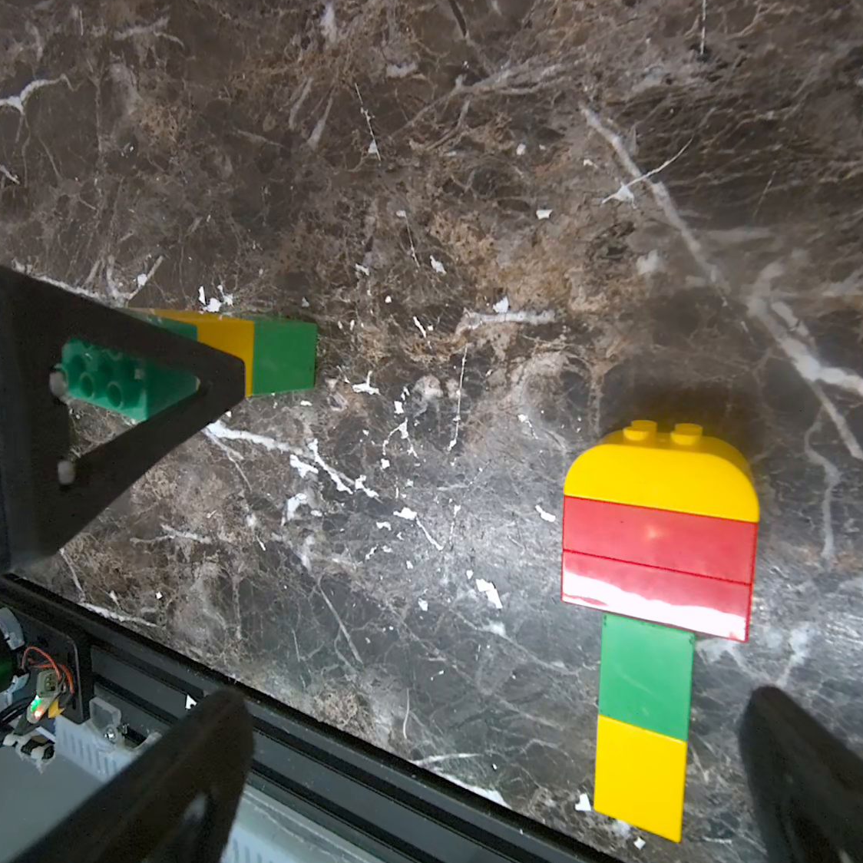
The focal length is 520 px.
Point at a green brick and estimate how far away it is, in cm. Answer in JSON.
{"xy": [644, 650], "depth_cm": 18.3}
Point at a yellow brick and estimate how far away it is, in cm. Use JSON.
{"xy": [639, 759], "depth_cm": 18.9}
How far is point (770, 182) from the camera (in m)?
0.18
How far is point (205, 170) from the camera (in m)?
0.28
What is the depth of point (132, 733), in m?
0.39
